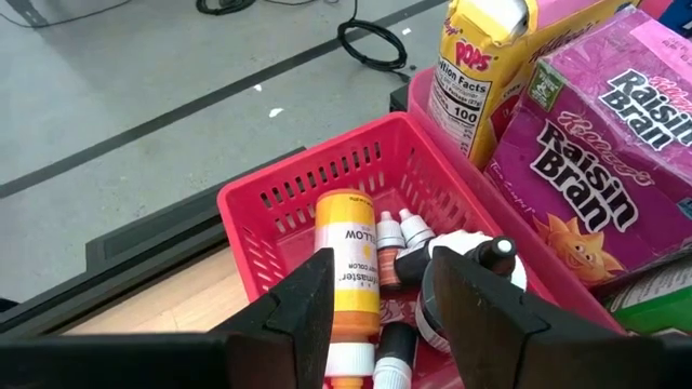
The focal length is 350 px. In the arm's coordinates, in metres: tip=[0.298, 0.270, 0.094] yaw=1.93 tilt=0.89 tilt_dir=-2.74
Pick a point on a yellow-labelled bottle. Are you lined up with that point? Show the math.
Yellow-labelled bottle: pixel (346, 254)
Going straight down, the gripper lands at: (377, 309)
Gap right in the image ≈ -0.014 m
Gap up in the image ≈ 0.026 m
Image right, in the arm's axes = (cos(yaw), sin(yaw)) = (cos(1.93), sin(1.93)) = (-0.352, 0.936)
Image up, in the arm's axes = (-sin(yaw), cos(yaw)) = (-0.936, -0.352)
Move = gap right × image right + gap up × image up = -0.014 × (-0.352, 0.936) + 0.026 × (-0.936, -0.352) = (-0.019, -0.022) m
Goal = tip + move = (0.298, 0.270) + (-0.019, -0.022) = (0.279, 0.248) m
Distance to move = √((-0.019)² + (-0.022)²) = 0.029 m
Lined up (within 0.02 m)? 0.029 ≥ 0.02, so no
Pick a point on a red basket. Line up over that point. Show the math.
Red basket: pixel (282, 200)
Going straight down, the gripper lands at: (377, 309)
Gap right in the image ≈ -0.051 m
Gap up in the image ≈ 0.062 m
Image right, in the arm's axes = (cos(yaw), sin(yaw)) = (cos(1.93), sin(1.93)) = (-0.352, 0.936)
Image up, in the arm's axes = (-sin(yaw), cos(yaw)) = (-0.936, -0.352)
Move = gap right × image right + gap up × image up = -0.051 × (-0.352, 0.936) + 0.062 × (-0.936, -0.352) = (-0.040, -0.070) m
Goal = tip + move = (0.298, 0.270) + (-0.040, -0.070) = (0.258, 0.200) m
Distance to move = √((-0.040)² + (-0.070)²) = 0.081 m
Lined up to begin with (within 0.02 m)? 0.081 ≥ 0.02, so no
